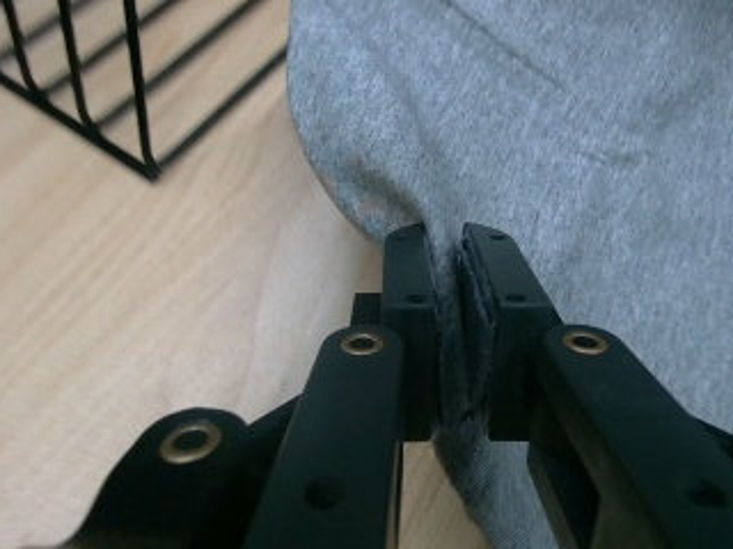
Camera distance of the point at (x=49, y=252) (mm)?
173 mm
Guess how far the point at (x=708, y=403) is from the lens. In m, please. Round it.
0.12 m
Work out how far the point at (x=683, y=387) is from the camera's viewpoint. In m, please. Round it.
0.12 m
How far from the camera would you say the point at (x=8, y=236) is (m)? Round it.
0.18 m
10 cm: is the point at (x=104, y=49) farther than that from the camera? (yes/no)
yes
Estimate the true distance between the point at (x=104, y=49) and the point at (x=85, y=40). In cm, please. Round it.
1 cm
